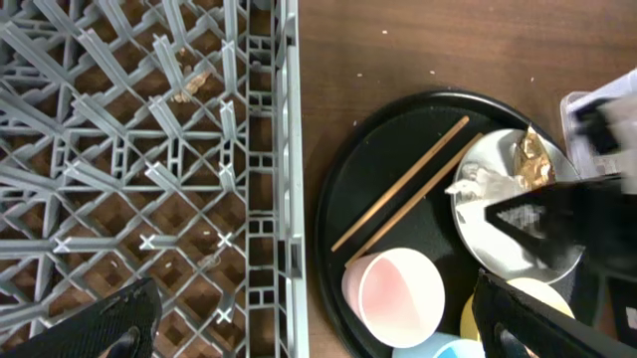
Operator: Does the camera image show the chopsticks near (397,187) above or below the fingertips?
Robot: In the camera image, the chopsticks near (397,187) is above the fingertips.
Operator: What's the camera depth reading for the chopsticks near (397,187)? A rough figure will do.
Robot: It's about 37 cm away.
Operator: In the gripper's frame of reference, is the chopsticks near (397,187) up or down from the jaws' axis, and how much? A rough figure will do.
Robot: It's 10 cm down.
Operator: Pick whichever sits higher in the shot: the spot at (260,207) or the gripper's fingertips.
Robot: In the shot, the spot at (260,207) appears higher than the gripper's fingertips.
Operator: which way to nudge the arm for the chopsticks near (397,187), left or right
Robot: It's right for the chopsticks near (397,187).
